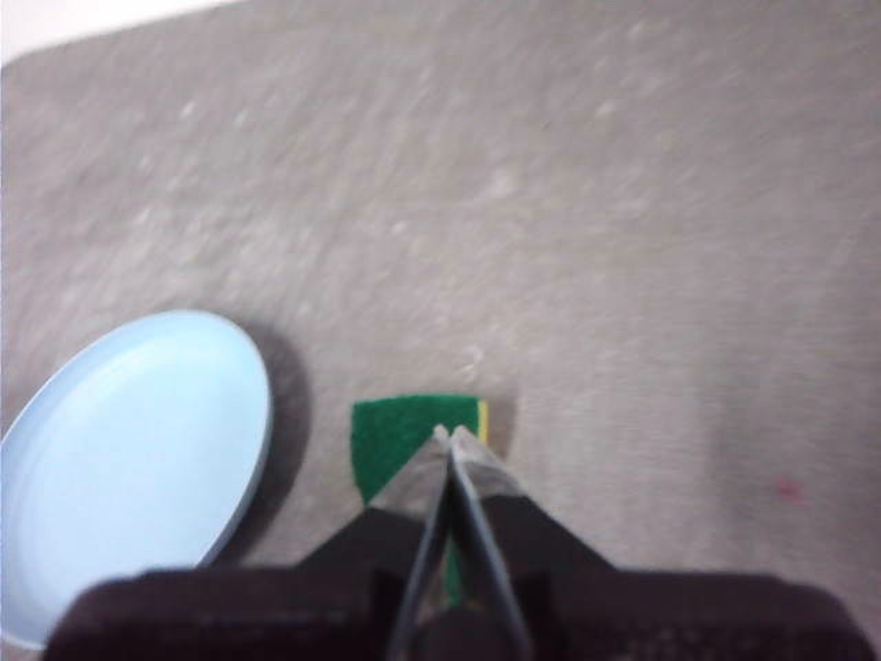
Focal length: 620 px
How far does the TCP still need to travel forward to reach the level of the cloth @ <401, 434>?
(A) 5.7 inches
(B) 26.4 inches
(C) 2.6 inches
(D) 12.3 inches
A
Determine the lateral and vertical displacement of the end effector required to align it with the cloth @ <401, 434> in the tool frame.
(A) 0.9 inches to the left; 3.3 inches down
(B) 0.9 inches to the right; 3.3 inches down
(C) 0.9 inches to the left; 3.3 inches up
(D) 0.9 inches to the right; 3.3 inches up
A
